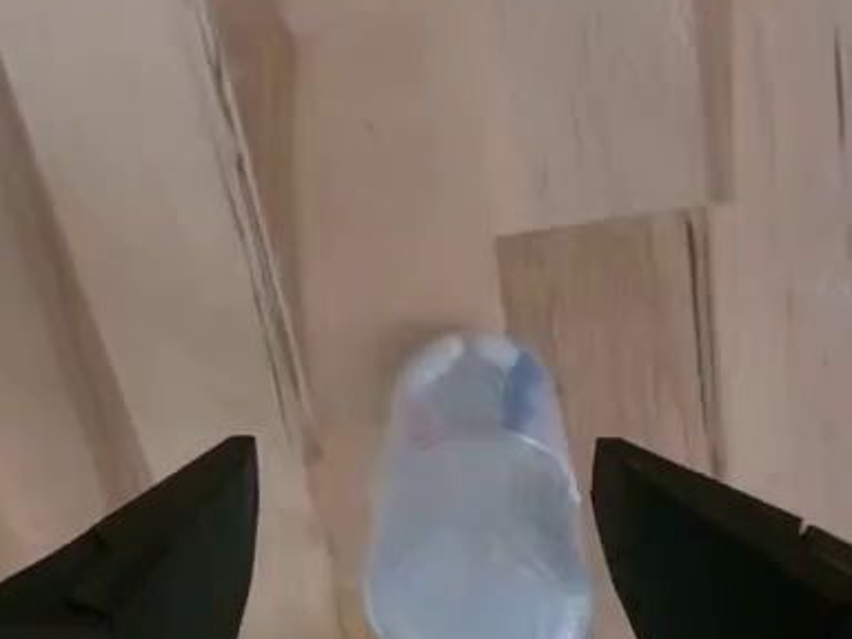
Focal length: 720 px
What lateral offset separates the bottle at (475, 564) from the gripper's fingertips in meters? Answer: Right: 0.004 metres.
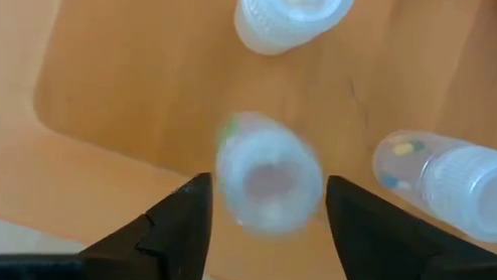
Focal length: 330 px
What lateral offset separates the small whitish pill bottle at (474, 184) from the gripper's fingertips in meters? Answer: Right: 0.067 metres.
